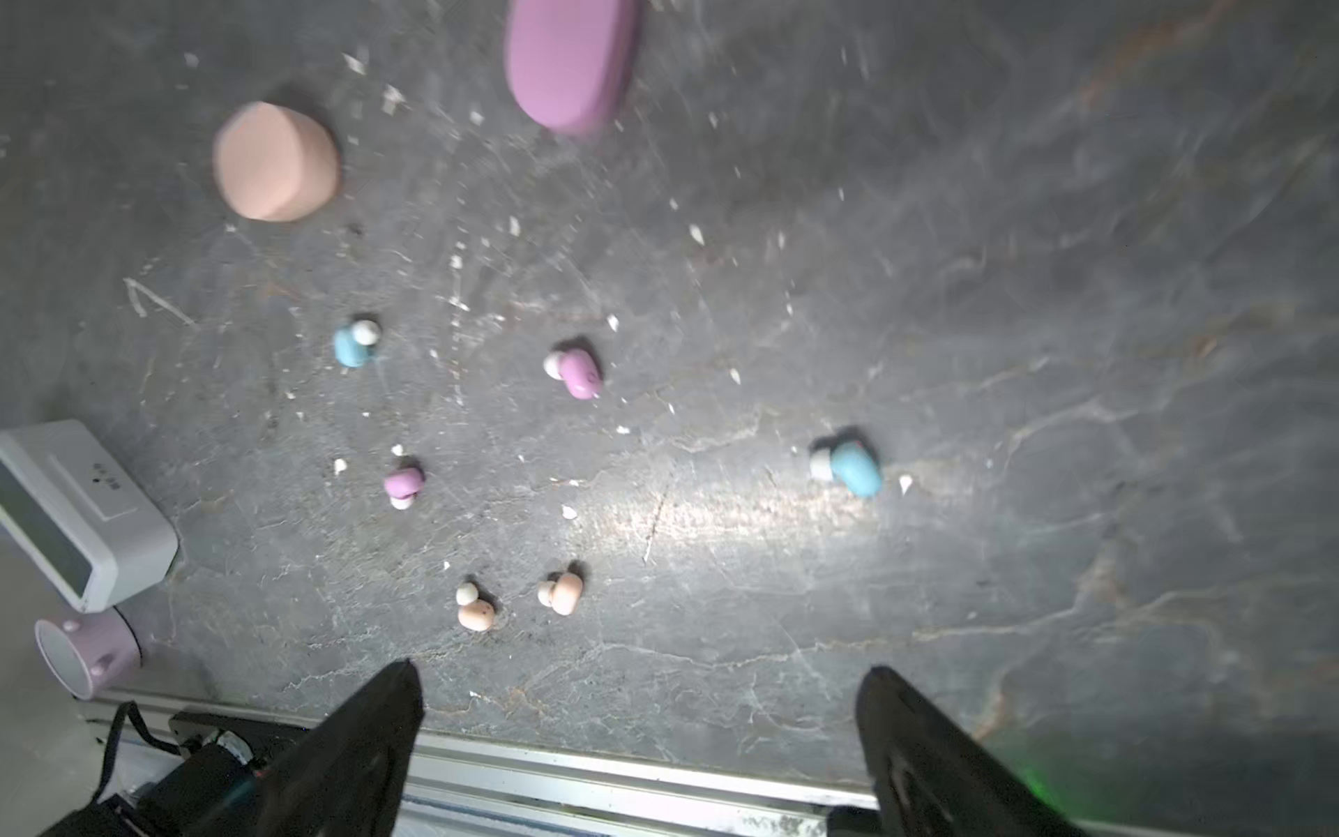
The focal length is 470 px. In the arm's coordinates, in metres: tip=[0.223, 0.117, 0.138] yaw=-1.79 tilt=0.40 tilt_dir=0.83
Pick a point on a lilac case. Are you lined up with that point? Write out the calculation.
Lilac case: at (569, 39)
Going straight down, the gripper lands at: (734, 461)
Gap right in the image ≈ -0.061 m
Gap up in the image ≈ 0.150 m
Image right, in the arm's axes = (cos(yaw), sin(yaw)) = (cos(-1.79), sin(-1.79)) = (-0.217, -0.976)
Image up, in the arm's axes = (-sin(yaw), cos(yaw)) = (0.976, -0.217)
Move = gap right × image right + gap up × image up = -0.061 × (-0.217, -0.976) + 0.150 × (0.976, -0.217) = (0.160, 0.027) m
Target = tip + move = (0.223, 0.117) + (0.160, 0.027) = (0.383, 0.144) m
Distance to move = √(0.160² + 0.027²) = 0.162 m
Lined up (within 0.02 m)? 0.162 ≥ 0.02, so no
